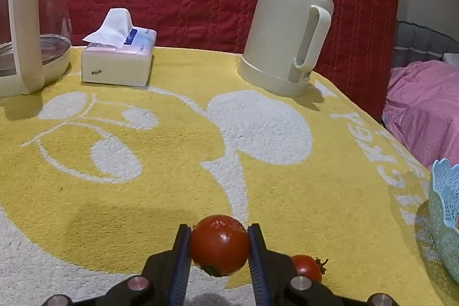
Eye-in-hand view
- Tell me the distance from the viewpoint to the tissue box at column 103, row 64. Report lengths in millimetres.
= 313
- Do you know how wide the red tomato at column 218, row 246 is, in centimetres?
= 2.8
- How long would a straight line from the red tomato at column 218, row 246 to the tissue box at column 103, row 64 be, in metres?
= 0.301
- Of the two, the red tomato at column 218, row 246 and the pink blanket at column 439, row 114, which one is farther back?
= pink blanket
